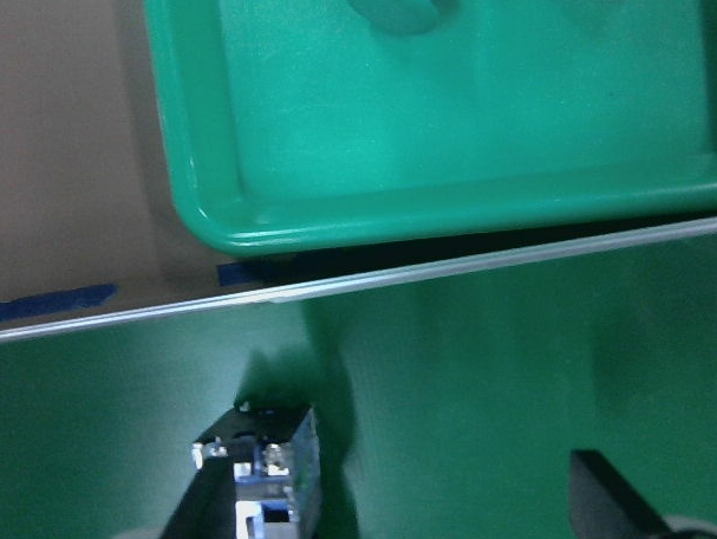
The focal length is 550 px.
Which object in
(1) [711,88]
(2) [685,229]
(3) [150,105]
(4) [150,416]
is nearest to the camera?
(2) [685,229]

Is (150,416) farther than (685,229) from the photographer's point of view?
Yes

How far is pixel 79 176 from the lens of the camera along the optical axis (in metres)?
0.260

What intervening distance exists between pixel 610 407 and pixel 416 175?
11.8 centimetres

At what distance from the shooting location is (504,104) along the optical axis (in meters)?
0.228

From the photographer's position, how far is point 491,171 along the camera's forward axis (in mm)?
232

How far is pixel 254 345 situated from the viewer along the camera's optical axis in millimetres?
185

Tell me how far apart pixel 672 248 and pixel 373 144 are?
123 mm

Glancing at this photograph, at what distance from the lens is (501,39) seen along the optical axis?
0.739 feet

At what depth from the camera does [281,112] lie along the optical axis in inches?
9.44

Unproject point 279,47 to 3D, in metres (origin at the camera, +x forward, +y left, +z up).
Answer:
(0.236, 0.034, 0.095)

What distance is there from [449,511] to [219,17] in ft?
0.712

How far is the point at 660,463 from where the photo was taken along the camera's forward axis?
17.2cm

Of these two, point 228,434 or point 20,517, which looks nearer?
point 228,434

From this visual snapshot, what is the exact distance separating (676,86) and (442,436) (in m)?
0.167

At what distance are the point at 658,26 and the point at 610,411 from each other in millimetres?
154

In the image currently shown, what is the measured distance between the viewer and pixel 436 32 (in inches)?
8.98

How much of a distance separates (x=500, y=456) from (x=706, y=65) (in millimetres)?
174

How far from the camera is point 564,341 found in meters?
0.172

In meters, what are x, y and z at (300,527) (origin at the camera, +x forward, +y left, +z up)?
(0.165, 0.017, -0.077)

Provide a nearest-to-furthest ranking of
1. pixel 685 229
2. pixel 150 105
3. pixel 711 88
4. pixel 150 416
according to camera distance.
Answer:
pixel 685 229
pixel 150 416
pixel 711 88
pixel 150 105

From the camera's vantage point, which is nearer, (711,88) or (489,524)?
(489,524)

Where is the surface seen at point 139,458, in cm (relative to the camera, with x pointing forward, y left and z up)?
(19.4, 7.7, -6.7)
